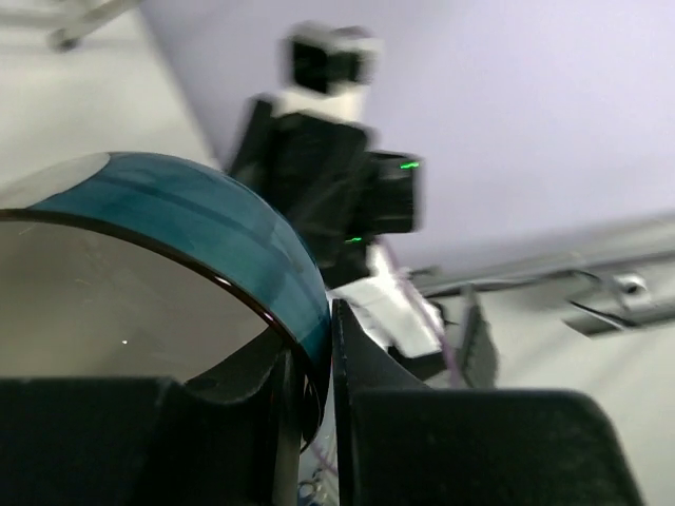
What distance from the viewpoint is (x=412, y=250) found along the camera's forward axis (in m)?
0.786

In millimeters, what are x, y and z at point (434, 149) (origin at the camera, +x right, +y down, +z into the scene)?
(161, -175, 677)

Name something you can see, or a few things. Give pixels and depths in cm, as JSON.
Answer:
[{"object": "small green light", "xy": [410, 166], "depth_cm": 32.7}]

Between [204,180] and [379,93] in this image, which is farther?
[379,93]

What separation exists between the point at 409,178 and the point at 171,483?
1.017 ft

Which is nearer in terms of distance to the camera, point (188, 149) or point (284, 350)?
point (284, 350)

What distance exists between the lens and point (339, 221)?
0.305 metres

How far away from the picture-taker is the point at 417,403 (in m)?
0.033

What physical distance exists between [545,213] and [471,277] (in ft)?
0.547

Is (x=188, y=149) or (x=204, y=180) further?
(x=188, y=149)

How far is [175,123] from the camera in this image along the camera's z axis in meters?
0.678

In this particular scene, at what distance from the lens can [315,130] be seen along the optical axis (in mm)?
298

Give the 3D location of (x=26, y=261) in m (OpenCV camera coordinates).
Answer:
(-0.097, 0.002, 0.129)

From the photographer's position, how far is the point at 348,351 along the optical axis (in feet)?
0.306

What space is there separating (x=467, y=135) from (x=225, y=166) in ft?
1.404

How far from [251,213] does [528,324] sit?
0.906 m

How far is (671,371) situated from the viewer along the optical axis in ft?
2.962

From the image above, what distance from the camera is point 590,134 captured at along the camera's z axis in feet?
2.046
